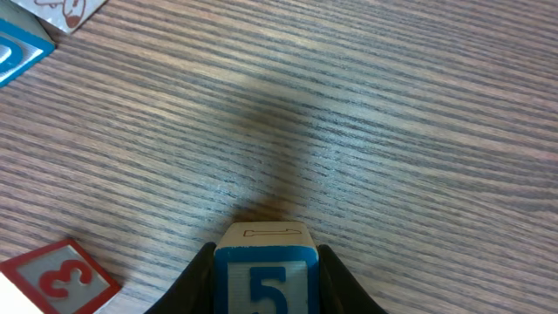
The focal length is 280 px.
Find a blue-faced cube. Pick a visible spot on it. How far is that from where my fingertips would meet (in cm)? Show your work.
Where the fingertips would meet: at (275, 259), depth ≈ 9.5 cm
Blue-faced cube: at (266, 252), depth ≈ 7.6 cm
Forward = object depth − fingertip depth = 7.6 − 9.5 = -1.9 cm
Right of the fingertips ≈ -0.3 cm
Down from the fingertips ≈ -0.9 cm
Total distance = √(forward² + right² + down²) = √((-1.9)² + (-0.3)² + (-0.9)²) = 2.1 cm
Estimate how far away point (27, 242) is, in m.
0.11
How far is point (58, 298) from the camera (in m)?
0.09
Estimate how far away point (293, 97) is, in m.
0.11
